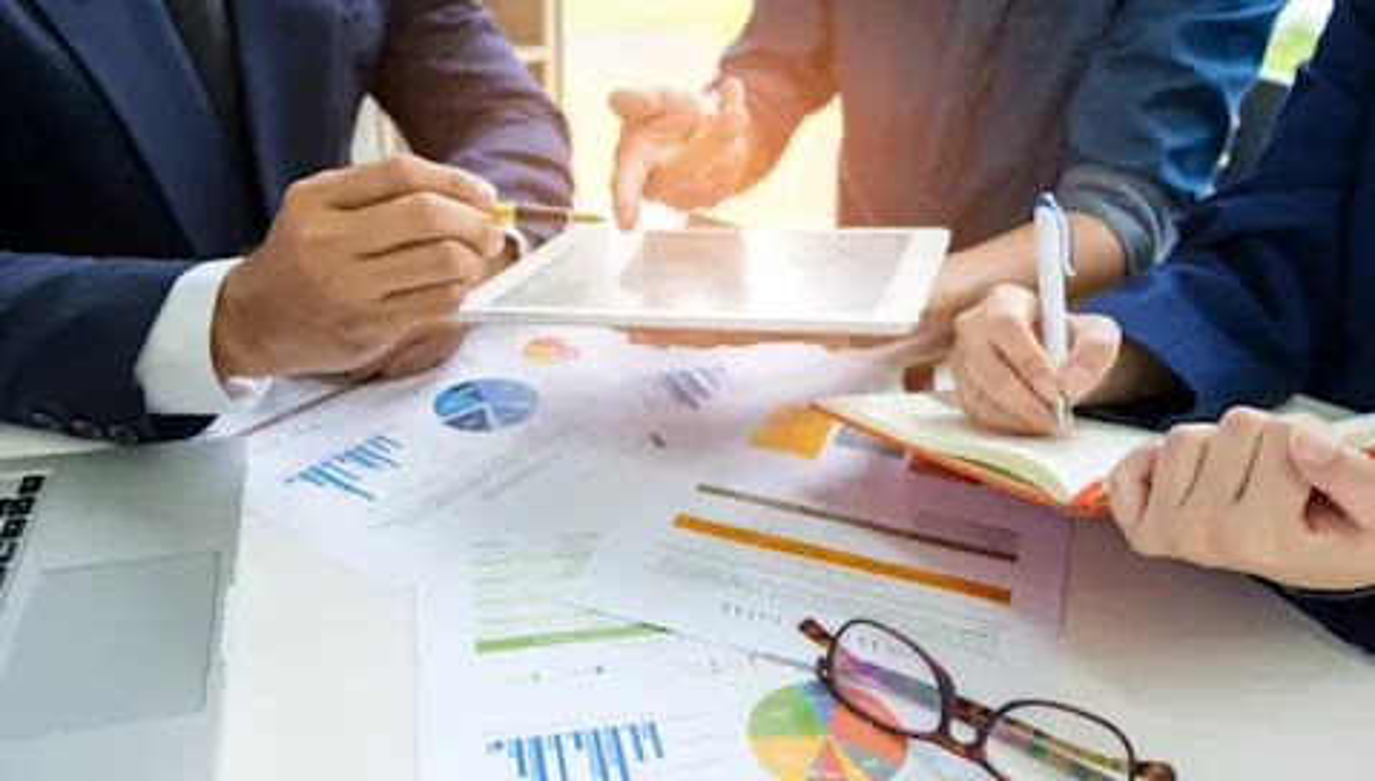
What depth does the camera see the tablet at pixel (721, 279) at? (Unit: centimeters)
That's 85.5 cm.
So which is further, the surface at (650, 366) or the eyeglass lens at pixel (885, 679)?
The surface at (650, 366) is further away.
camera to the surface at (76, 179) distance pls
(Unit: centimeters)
It's about 94.0 cm away.
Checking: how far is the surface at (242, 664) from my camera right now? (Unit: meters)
Maybe 0.704 m.
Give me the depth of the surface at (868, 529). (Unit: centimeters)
I'd say 79.1 cm.
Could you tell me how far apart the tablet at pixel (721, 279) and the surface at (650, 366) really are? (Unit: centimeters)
My estimate is 11.2 cm.
